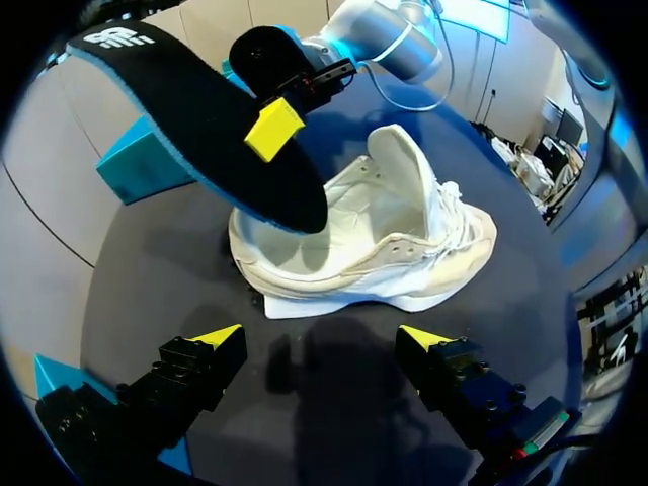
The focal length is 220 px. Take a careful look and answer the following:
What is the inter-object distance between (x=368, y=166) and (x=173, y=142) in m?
0.138

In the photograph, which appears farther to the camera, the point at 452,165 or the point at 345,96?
the point at 345,96

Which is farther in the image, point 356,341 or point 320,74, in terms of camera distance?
point 356,341

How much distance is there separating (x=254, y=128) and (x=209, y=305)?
20.8cm

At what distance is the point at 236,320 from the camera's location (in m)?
0.217

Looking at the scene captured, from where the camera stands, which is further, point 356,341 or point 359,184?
point 356,341

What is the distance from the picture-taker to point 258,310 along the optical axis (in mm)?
222

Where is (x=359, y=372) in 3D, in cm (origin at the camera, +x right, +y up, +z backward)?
(3.8, -12.2, -18.3)

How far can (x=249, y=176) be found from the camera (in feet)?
0.343

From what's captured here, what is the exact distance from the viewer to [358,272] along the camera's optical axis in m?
0.142

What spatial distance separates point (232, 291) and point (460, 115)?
2.386 feet

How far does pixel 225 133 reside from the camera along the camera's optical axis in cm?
9.1

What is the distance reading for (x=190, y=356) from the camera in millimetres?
63

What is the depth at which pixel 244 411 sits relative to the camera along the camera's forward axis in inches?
6.47

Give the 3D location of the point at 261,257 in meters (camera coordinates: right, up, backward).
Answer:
(-0.042, -0.007, -0.146)

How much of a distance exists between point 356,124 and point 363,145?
9.3 cm

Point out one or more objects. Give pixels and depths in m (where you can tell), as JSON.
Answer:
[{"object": "insole", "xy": [193, 122], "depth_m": 0.074}, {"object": "sneaker", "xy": [375, 244]}]

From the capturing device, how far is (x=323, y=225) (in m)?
0.160
